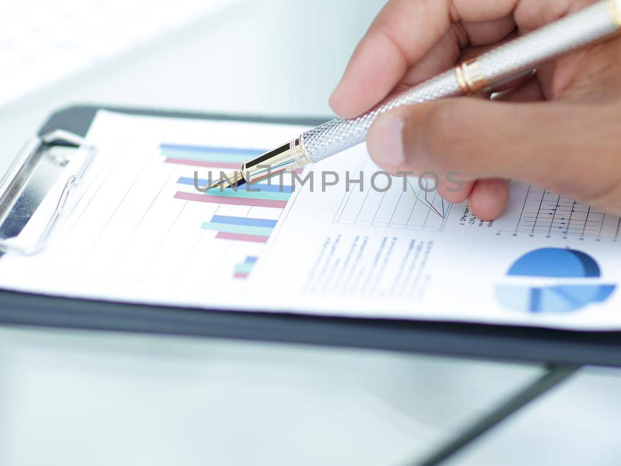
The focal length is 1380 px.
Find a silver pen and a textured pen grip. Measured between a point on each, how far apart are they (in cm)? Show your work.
Silver pen: at (445, 86), depth ≈ 43.9 cm
Textured pen grip: at (360, 126), depth ≈ 45.0 cm
Gap across the image ≈ 3.0 cm
Depth gap = 45.0 − 43.9 = 1.1 cm
Straight-line distance = √(gap across the image² + depth gap²) = √(3.0² + 1.1²) = 3.2 cm
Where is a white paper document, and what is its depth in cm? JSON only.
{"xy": [323, 237], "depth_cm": 43.2}
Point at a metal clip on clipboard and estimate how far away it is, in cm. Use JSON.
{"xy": [25, 193], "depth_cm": 45.8}
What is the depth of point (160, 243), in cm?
43.1
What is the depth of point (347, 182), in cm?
46.6
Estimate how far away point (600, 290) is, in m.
0.399
